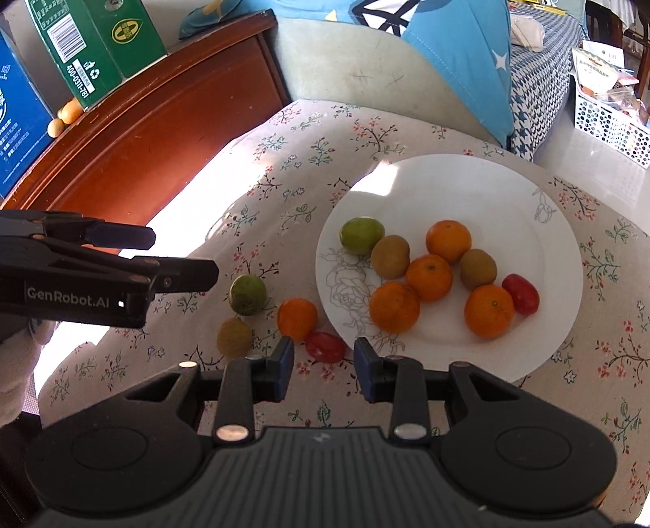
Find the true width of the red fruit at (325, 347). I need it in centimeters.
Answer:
Approx. 2.0 centimeters.
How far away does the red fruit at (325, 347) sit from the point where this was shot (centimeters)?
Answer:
Approx. 18.9 centimeters.
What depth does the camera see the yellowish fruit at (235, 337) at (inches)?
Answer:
Approx. 8.1 inches.
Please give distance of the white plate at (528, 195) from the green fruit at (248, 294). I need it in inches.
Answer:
Approx. 9.5 inches.
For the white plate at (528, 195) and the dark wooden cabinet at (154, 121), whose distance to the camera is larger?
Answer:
The dark wooden cabinet.
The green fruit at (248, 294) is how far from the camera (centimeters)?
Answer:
Approx. 22.0 centimeters.
